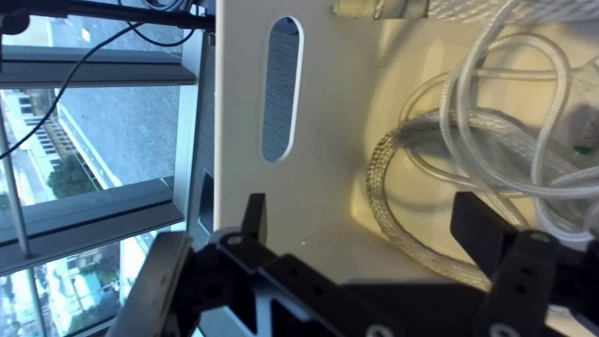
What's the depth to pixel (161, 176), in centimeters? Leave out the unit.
240.1

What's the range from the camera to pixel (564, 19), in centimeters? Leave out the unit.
20.5

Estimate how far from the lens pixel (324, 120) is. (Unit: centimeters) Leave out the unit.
28.5

